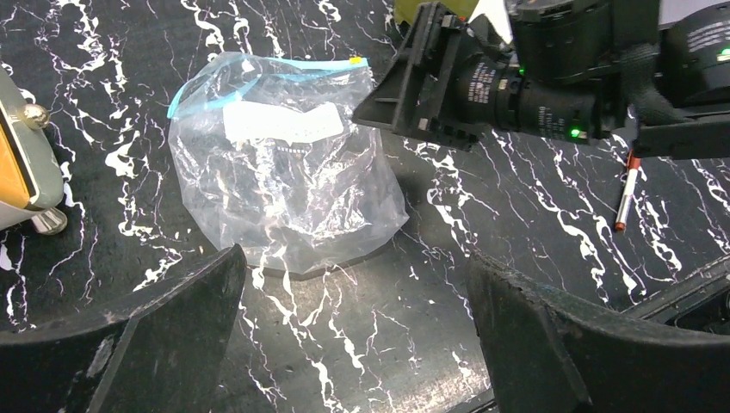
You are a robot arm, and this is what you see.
- Checking: how far is the surface at column 667, row 99 from my camera right now? (in mm)
- About 209 mm.
- The surface at column 380, row 83: more than 200 mm from the lens or not? (Y/N)
- Y.
- Depth estimate for the surface at column 714, row 145, please. (in mm)
- About 198 mm.
- Tell me the distance between the camera and the surface at column 124, row 318. (in mm)
- About 78 mm.
- Tell me the distance between the surface at column 640, row 22 and the surface at column 380, row 83. (in mm)
- About 185 mm.
- Next: the surface at column 566, row 276 or the surface at column 225, row 221, which is closer to the camera?
- The surface at column 225, row 221.
- Compute the norm of the vector from the surface at column 714, row 145 to the surface at column 667, row 99. (in mm)
- About 35 mm.
- How much distance separates the camera from the surface at column 640, row 22? (in mm)
- About 187 mm.
